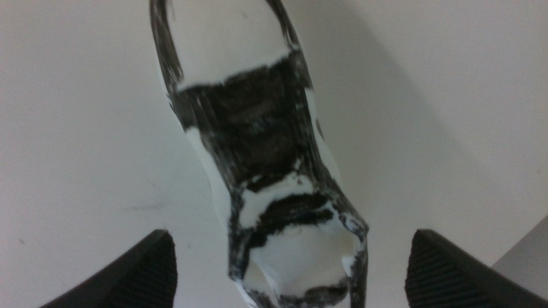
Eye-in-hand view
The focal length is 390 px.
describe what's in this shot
A blurry close-up of a long white object with black bands and dark edges on a pale grey surface, with two dark gripper fingertips at the bottom.

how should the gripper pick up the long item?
Line the fingers up on either side of its narrow width and close gently, since what it's made of isn't clear.

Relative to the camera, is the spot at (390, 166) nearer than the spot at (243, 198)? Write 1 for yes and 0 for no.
0

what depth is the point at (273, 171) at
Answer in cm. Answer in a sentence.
The point at (273, 171) appears at a camera distance of 11.1 cm.

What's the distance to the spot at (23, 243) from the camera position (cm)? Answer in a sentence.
The camera sees the spot at (23, 243) at a depth of 16.5 cm.

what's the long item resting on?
It's lying on a plain, pale grey surface.

